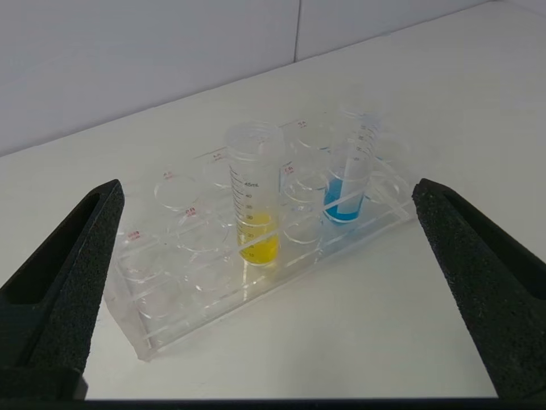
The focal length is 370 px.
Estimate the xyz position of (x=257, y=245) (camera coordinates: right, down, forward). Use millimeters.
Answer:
(-11, 26, 237)

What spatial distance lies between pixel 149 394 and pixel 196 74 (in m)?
0.33

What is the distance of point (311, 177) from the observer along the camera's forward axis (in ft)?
1.15

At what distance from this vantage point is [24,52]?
0.30m

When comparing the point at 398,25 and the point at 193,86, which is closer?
the point at 193,86

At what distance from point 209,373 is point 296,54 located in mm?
395

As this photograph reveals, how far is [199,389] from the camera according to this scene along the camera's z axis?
23.0cm

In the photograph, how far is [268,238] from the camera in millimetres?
237

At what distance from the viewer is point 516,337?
77 mm

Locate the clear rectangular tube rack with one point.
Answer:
(177, 319)

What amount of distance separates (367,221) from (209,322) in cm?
15.7

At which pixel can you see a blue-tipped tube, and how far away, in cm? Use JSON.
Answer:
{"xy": [350, 171], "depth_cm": 24.4}

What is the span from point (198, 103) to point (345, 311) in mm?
277

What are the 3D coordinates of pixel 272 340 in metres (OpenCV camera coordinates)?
(-0.001, 0.093, 0.254)

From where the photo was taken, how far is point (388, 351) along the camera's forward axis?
0.26 m

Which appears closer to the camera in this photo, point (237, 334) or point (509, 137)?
point (237, 334)

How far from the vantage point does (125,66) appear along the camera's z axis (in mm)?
360

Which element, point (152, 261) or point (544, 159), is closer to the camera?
point (152, 261)

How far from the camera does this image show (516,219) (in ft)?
1.10
